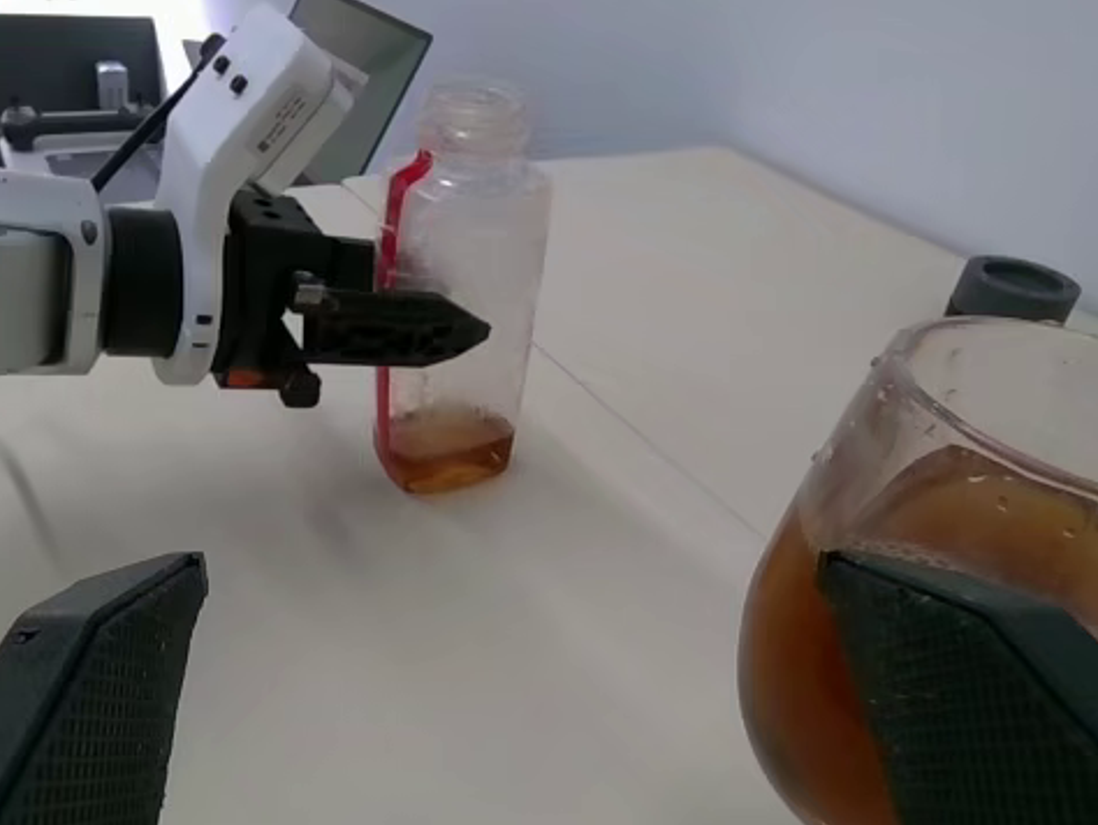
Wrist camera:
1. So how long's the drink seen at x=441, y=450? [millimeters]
57 millimeters
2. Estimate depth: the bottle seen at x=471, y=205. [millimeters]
313 millimeters
